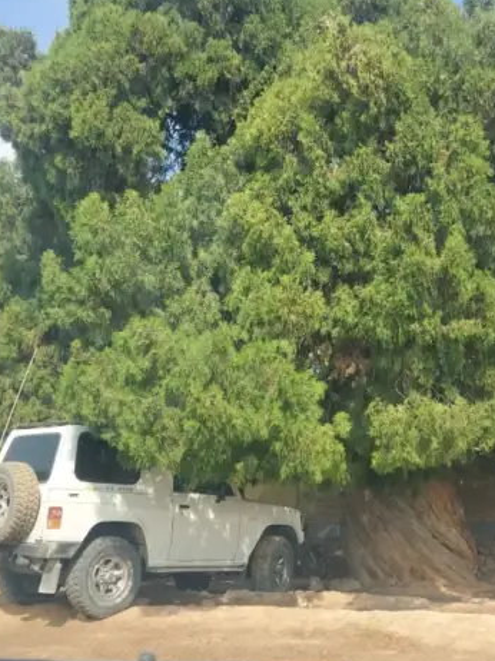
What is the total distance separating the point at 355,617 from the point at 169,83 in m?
7.56

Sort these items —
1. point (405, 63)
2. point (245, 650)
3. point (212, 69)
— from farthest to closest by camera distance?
point (212, 69) → point (405, 63) → point (245, 650)

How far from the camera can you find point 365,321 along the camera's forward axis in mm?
9815

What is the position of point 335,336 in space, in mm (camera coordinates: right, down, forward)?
(1011, 73, 10272)

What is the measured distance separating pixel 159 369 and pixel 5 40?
9260 millimetres

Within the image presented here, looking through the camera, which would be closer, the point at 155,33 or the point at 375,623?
the point at 375,623

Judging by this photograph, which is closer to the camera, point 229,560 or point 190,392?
point 190,392

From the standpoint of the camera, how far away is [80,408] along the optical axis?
10.7 metres

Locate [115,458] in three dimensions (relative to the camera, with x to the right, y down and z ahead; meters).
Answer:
(-1.64, 1.59, 11.33)

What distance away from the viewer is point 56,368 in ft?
49.5

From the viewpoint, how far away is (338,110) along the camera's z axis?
10.6m

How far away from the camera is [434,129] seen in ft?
33.5

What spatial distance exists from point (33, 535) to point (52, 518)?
275mm

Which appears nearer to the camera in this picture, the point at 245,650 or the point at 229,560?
the point at 245,650

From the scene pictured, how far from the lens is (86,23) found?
13014mm

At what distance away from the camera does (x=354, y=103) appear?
1045 cm

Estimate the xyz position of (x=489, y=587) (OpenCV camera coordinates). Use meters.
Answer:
(3.61, 3.83, 13.23)

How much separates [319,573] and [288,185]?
285 inches

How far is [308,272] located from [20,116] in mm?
5744

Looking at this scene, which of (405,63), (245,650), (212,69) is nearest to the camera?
(245,650)

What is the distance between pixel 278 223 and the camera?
1033 cm

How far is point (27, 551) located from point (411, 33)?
25.8 feet

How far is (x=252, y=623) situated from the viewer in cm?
986
